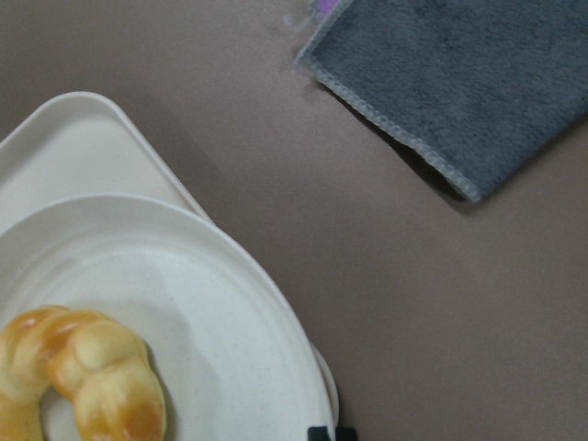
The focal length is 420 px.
The spot at x=337, y=425 has a depth from the camera of 19 cm.
From the viewpoint of this photo, the spot at x=575, y=122 is 19 cm away.
The distance from the spot at x=575, y=122 to the spot at x=157, y=370 is 22 cm.
The distance separating the spot at x=64, y=349 and the spot at x=346, y=288 is roughly 12 cm.
